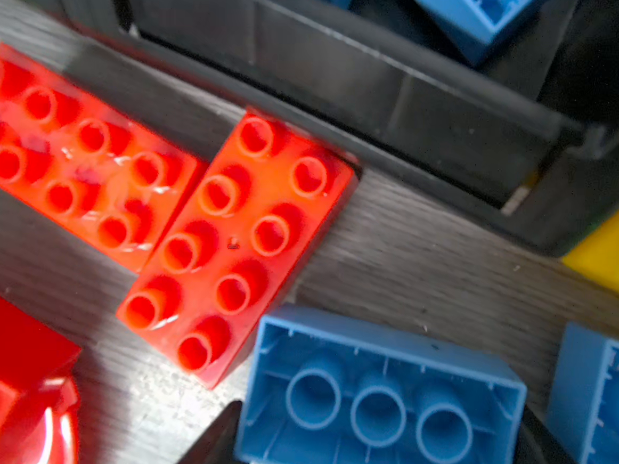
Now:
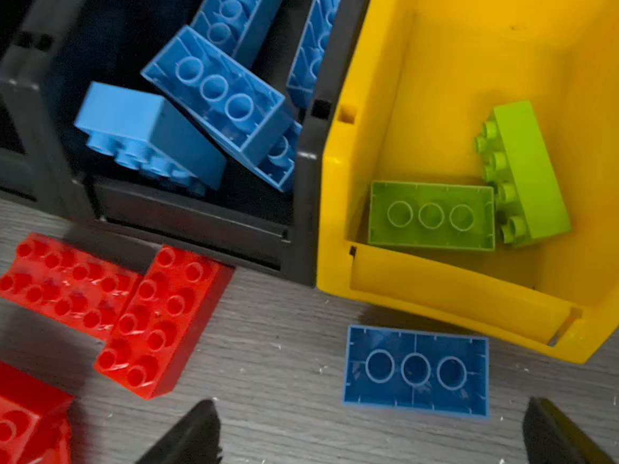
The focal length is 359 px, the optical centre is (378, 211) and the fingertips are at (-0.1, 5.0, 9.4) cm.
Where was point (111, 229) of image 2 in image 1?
[149, 60]
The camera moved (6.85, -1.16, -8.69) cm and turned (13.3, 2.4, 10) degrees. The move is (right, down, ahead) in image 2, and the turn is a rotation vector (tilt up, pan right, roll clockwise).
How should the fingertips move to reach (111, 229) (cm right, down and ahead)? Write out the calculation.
Match in image 1: (149, 60)
Lens distortion: small, but non-square pixels can throw off triangulation
Estimated depth ≈ 17.0 cm
Right of the camera = (x - centre x) · depth / focal length = (111 - 378) · 17.0 / 359 = -12.6 cm
Down from the camera = (y - centre y) · depth / focal length = (229 - 211) · 17.0 / 359 = 0.9 cm
Offset = (right, down, depth) - fingertips = (-12.6, 0.9, 17.0) - (-0.1, 5.0, 9.4) = (-12.5, -4.1, 7.6) cm
Between the fingers? no
